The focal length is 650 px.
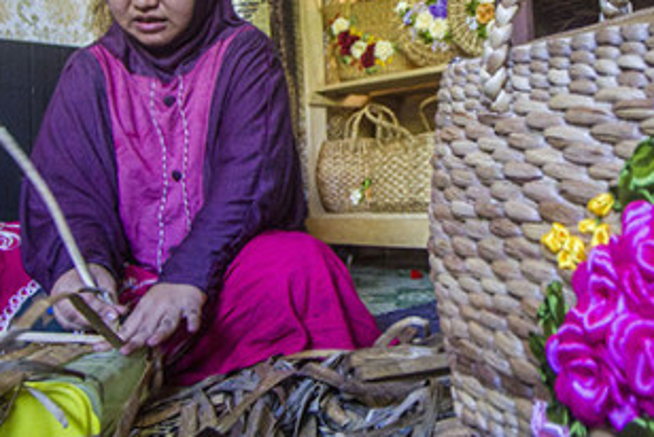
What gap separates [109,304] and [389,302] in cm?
104

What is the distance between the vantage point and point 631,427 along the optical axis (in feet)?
1.16

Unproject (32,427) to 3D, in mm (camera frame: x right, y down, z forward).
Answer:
(-275, 201, 750)

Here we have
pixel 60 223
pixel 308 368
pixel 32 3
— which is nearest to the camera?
pixel 60 223

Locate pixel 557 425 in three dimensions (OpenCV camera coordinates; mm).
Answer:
(151, 133, 410)

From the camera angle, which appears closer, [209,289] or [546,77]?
[546,77]

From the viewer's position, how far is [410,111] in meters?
2.65

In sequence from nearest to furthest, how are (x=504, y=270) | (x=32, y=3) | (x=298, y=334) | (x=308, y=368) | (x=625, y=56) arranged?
1. (x=625, y=56)
2. (x=504, y=270)
3. (x=308, y=368)
4. (x=298, y=334)
5. (x=32, y=3)

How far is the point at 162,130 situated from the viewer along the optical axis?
52.1 inches

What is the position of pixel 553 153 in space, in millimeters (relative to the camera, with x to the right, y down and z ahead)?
(149, -42, 401)

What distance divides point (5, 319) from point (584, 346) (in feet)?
3.93

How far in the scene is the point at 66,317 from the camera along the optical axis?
3.13ft

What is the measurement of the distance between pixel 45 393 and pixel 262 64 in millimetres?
761

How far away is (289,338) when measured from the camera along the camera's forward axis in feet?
3.66

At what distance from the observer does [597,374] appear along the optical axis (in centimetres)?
37

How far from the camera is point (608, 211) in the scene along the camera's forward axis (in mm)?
364

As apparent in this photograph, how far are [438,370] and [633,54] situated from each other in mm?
590

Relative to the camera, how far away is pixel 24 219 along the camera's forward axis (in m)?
1.26

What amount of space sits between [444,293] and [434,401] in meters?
0.26

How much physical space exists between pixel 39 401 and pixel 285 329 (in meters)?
0.44

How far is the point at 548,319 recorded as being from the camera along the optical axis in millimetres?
408

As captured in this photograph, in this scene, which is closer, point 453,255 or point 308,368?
point 453,255

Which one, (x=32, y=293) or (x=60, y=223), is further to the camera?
(x=32, y=293)
